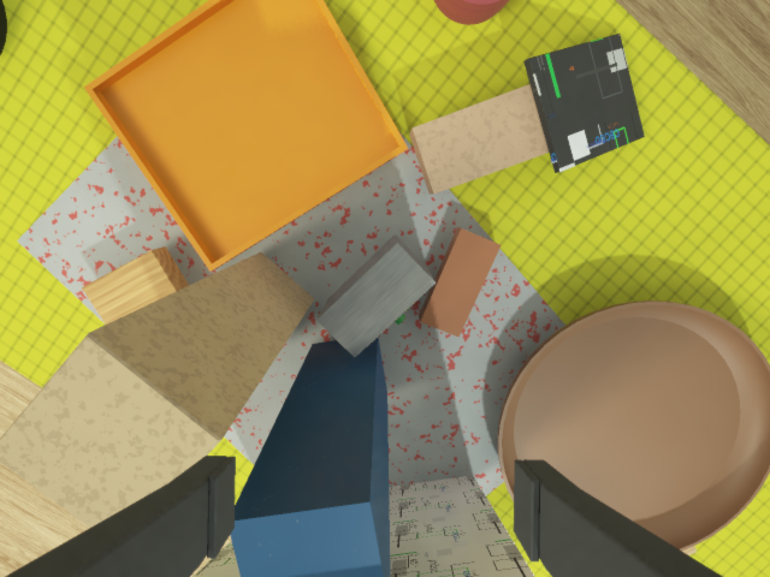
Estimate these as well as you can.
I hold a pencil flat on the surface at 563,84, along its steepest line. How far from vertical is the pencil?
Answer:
64°
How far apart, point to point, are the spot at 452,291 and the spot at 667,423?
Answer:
21 centimeters
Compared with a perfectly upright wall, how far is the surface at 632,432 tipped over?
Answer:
90°
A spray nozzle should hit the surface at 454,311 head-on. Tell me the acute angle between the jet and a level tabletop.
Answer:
90°
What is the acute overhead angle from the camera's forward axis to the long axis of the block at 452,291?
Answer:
23°
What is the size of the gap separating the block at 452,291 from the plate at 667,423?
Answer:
5 centimeters
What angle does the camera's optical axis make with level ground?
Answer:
79°
